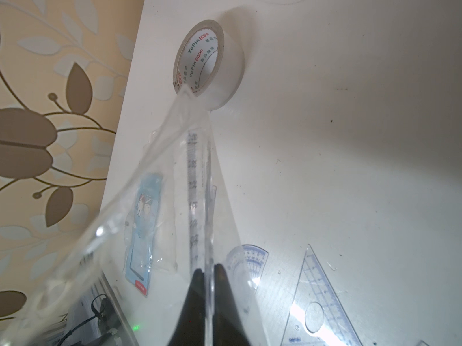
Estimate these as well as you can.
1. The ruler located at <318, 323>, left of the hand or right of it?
Right
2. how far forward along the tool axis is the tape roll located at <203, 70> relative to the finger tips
0.275 m
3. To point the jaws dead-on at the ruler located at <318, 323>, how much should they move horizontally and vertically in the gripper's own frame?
0.105 m to the right; 0.113 m down
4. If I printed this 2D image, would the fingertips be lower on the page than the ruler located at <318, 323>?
No
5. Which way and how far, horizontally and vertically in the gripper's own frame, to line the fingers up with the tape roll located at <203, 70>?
0.005 m to the left; 0.082 m up
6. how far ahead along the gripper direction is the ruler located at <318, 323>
0.040 m
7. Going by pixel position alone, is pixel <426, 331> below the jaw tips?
Yes
